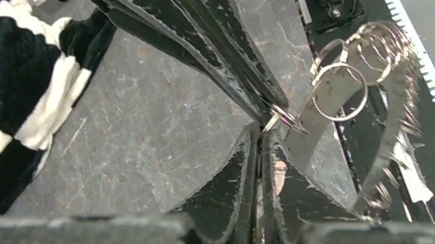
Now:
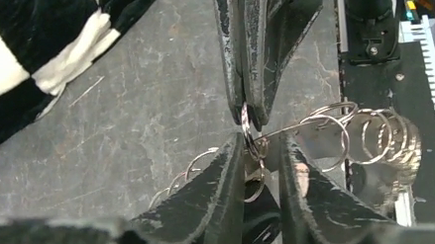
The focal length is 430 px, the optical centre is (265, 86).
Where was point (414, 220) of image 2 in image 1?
[418, 167]
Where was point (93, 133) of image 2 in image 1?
[90, 175]
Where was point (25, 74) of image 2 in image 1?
[7, 138]
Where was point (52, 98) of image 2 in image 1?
[42, 153]
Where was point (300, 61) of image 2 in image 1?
[269, 45]
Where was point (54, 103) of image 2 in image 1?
[46, 157]
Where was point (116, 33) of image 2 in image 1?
[87, 71]
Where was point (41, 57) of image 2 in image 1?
[17, 117]
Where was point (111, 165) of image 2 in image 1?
[115, 200]
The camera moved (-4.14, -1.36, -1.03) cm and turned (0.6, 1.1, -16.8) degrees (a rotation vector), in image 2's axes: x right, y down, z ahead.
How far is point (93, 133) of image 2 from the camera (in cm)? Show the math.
Match in image 1: (90, 175)
Lens distortion: small
Without the rotation = (90, 175) rotated by (-0.6, -1.1, 16.8) degrees = (61, 124)
Parallax in x = 61 - 93 = -32 px
Pixels from centre = 61 - 265 = -204 px
Depth = (focal length × move right - pixels from centre × move ahead) / parallax = (430 × (-4.14) - (-204) × (-1.03)) / (-32) = (-1780.2 - 210.12) / (-32) = -1990.32 / (-32) = 62.2 cm
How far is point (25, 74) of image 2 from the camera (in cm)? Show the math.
Match in image 1: (7, 138)
Lens distortion: small
Without the rotation = (7, 138) rotated by (-0.6, -1.1, 16.8) degrees = (-9, 64)
Parallax in x = -9 - 25 = -34 px
Pixels from centre = -9 - 265 = -274 px
Depth = (focal length × move right - pixels from centre × move ahead) / parallax = (430 × (-4.14) - (-274) × (-1.03)) / (-34) = (-1780.2 - 282.22) / (-34) = -2062.42 / (-34) = 60.7 cm
